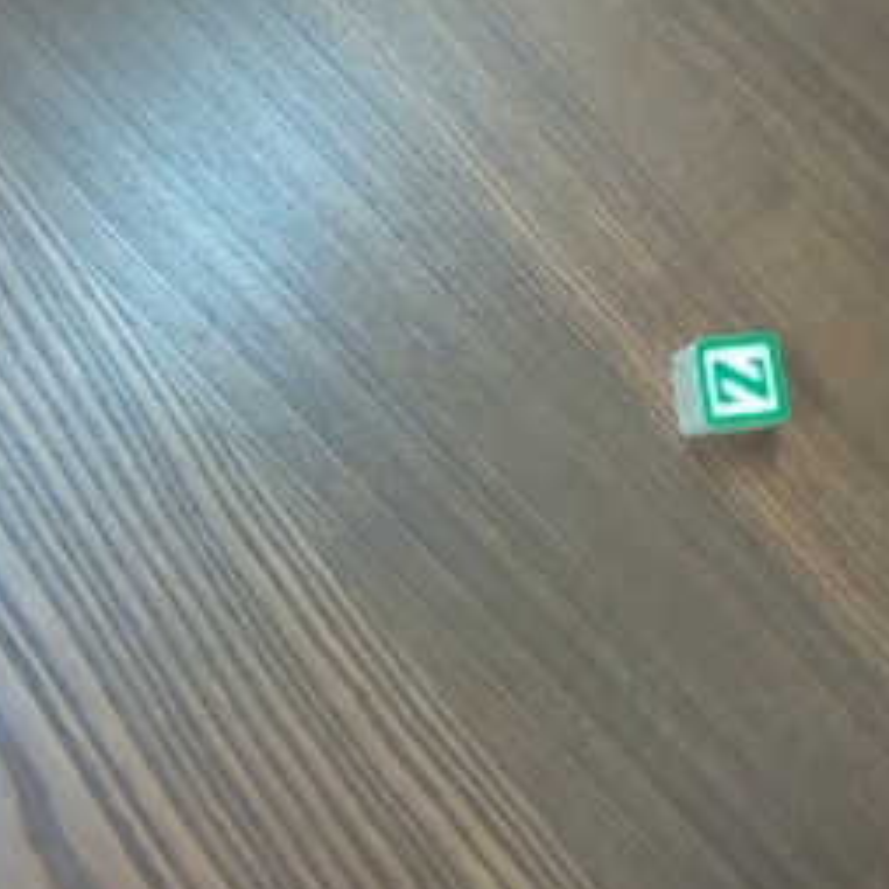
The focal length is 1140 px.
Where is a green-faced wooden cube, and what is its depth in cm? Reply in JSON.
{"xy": [733, 386], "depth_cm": 38.2}
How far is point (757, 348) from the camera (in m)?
0.386
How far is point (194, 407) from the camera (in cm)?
38.9
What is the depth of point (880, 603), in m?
0.400
